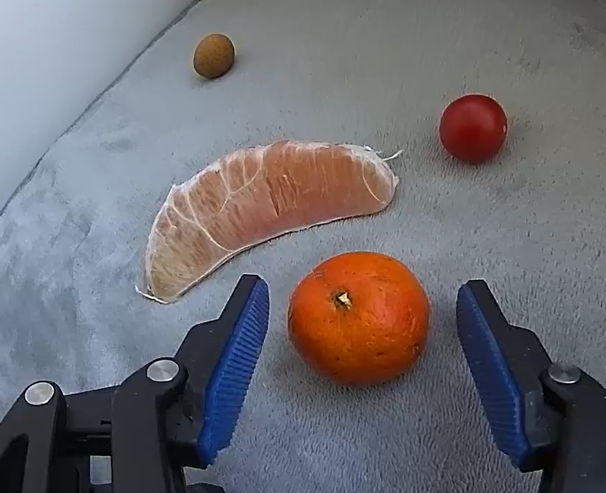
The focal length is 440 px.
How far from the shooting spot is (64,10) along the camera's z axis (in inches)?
10.40

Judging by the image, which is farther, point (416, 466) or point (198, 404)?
point (416, 466)

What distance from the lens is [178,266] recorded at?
0.578ft

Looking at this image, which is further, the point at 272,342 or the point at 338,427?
the point at 272,342

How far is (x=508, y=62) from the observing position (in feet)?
0.534

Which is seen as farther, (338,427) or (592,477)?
(338,427)

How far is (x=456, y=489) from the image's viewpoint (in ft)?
0.341

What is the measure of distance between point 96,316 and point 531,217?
188mm

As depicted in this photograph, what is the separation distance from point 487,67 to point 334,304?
0.421ft

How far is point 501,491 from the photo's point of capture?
98 mm

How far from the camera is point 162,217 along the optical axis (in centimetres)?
17.5

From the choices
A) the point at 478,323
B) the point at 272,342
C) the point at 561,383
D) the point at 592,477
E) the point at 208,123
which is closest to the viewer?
the point at 592,477

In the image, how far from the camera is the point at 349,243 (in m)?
0.158

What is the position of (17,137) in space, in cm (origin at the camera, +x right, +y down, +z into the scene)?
(-23.5, -7.6, 28.9)

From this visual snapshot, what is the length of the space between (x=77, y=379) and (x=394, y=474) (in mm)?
143

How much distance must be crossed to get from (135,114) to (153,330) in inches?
6.43

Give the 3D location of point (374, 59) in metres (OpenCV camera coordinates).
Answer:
(0.034, -0.091, 0.197)

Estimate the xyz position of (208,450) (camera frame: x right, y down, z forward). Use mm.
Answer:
(-18, 38, 72)

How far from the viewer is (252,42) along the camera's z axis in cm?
25.1

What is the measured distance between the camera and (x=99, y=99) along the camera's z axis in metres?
0.309

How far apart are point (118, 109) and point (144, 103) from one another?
0.030m

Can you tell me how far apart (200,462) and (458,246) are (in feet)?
0.346

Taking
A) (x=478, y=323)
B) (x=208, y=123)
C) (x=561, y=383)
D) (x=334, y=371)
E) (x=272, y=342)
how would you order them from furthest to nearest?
(x=208, y=123)
(x=272, y=342)
(x=334, y=371)
(x=478, y=323)
(x=561, y=383)
